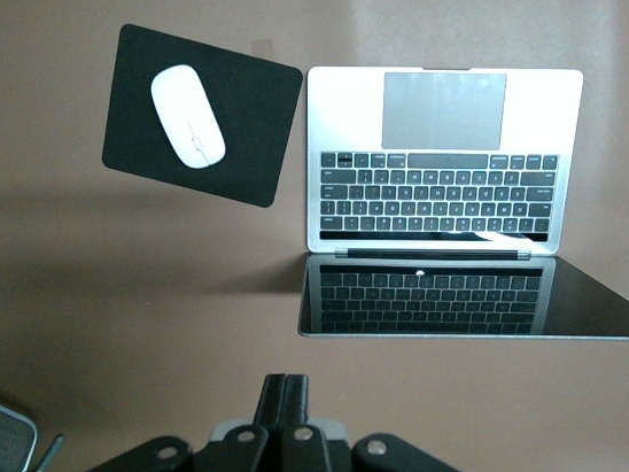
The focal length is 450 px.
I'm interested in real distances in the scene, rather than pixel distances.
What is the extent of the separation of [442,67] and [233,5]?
0.24 m

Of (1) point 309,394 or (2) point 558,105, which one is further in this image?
(1) point 309,394

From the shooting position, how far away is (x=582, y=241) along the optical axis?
0.54 m

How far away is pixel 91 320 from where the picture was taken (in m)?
0.57

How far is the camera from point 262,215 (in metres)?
0.53

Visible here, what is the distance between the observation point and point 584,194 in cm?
52.0

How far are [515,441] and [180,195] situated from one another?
21.72 inches

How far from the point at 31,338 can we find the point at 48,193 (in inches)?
7.77

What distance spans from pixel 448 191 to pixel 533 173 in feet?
0.33

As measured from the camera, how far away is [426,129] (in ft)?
1.63

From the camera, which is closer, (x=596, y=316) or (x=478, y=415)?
(x=596, y=316)

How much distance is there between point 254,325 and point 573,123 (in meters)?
0.45

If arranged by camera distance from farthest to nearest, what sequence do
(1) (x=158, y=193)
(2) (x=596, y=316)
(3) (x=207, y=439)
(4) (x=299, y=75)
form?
(3) (x=207, y=439) → (1) (x=158, y=193) → (4) (x=299, y=75) → (2) (x=596, y=316)

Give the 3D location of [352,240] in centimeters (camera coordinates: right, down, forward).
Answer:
(4.6, 0.5, 53.3)

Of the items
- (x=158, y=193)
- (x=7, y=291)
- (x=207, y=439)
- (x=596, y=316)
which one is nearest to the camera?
(x=596, y=316)

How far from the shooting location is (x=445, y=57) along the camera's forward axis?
484mm

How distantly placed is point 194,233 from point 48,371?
0.925 ft

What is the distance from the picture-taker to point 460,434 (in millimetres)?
606

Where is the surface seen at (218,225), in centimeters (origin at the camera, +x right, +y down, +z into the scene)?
(-11.5, -1.2, 53.5)

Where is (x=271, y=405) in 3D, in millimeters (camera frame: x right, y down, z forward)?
(-13, 52, 136)

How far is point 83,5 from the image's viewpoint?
0.47m

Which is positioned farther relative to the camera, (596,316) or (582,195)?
(582,195)

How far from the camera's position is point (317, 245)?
0.54m
